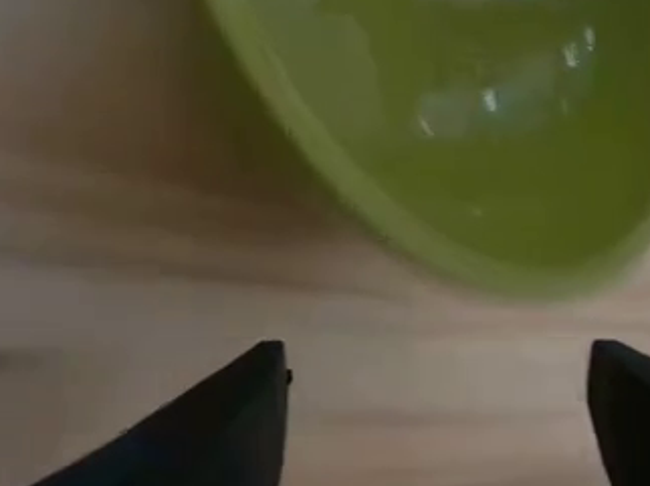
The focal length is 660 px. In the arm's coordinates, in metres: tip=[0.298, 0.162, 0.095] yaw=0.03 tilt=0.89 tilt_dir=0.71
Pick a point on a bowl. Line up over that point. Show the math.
Bowl: pixel (447, 69)
Going straight down, the gripper lands at: (189, 366)
Error right in the image ≈ 0.084 m
Error up in the image ≈ 0.105 m
Image right, in the arm's axes = (cos(yaw), sin(yaw)) = (cos(0.03), sin(0.03)) = (1.000, 0.030)
Image up, in the arm's axes = (-sin(yaw), cos(yaw)) = (-0.030, 1.000)
Move = error right × image right + error up × image up = 0.084 × (1.000, 0.030) + 0.105 × (-0.030, 1.000) = (0.081, 0.108) m
New position = tip + move = (0.298, 0.162) + (0.081, 0.108) = (0.379, 0.270) m
Distance to move = √(0.081² + 0.108²) = 0.135 m
Lined up before the move (within 0.02 m)? 0.135 ≥ 0.02, so no
